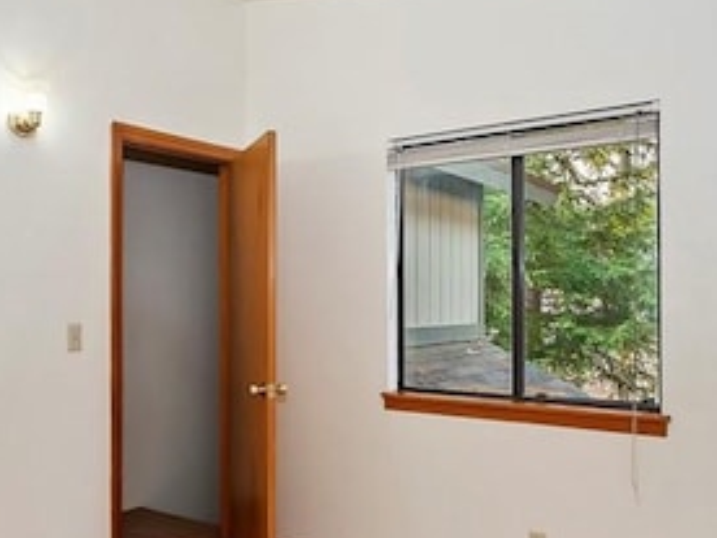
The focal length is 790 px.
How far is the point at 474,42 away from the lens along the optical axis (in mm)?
3381

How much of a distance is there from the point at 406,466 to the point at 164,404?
5.92 ft

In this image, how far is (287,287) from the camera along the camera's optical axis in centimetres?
391

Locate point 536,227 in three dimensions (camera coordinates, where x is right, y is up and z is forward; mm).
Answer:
(724, 163, 3321)

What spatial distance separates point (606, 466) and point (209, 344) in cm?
252

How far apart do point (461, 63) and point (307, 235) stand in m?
1.07

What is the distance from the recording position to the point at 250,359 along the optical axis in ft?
11.5

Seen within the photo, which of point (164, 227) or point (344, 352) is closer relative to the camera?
point (344, 352)

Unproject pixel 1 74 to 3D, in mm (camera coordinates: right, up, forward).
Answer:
(-1301, 702, 2854)

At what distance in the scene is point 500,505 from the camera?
326 centimetres

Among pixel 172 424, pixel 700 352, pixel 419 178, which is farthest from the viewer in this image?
pixel 172 424

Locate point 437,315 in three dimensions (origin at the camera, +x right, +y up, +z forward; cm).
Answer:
(35, -22, 361)

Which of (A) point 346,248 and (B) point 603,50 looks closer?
(B) point 603,50

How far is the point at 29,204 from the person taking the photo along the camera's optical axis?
2.94 meters

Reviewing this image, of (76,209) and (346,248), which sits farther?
(346,248)

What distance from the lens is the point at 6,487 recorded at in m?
2.81

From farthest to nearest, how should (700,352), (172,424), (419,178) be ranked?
(172,424), (419,178), (700,352)

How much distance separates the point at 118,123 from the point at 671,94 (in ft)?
7.06

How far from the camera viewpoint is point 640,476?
9.69 feet

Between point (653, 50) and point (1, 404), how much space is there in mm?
2700

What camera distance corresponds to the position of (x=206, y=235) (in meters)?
4.77

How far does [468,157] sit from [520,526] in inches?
60.6

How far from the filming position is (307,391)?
12.6 ft
